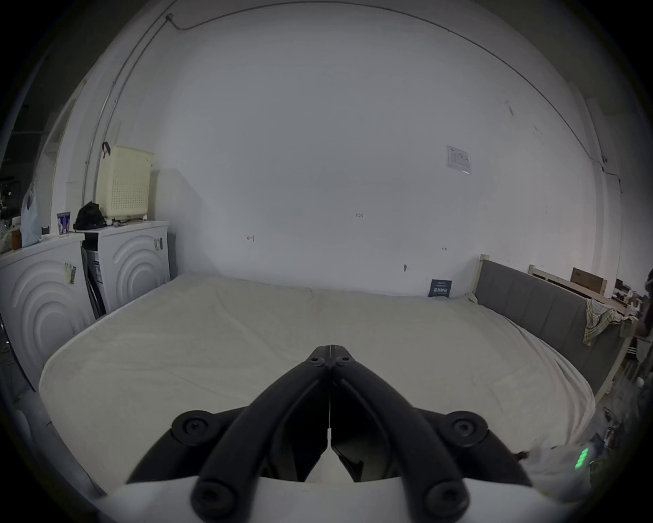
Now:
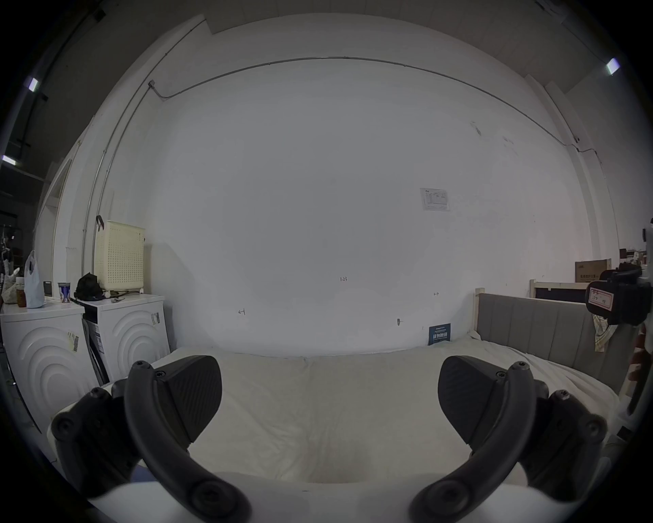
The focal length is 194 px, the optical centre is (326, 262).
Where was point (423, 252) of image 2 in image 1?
[439, 206]
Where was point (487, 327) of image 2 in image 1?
[485, 292]
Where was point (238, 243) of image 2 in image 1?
[255, 168]
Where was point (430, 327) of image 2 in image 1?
[433, 279]
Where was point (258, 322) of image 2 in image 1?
[267, 249]
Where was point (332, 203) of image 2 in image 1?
[358, 139]
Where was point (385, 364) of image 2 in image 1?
[388, 305]
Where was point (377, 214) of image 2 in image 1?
[401, 159]
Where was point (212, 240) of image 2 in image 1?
[226, 164]
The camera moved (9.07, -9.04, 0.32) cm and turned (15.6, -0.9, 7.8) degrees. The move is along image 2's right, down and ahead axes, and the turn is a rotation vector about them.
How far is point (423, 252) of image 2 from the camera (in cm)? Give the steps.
Match in image 1: (439, 206)
Lens distortion: too large to triangulate
Depth by eye ≈ 114.7 cm
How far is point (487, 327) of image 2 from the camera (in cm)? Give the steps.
Match in image 1: (485, 292)
Lens distortion: too large to triangulate
Depth by eye ≈ 90.1 cm
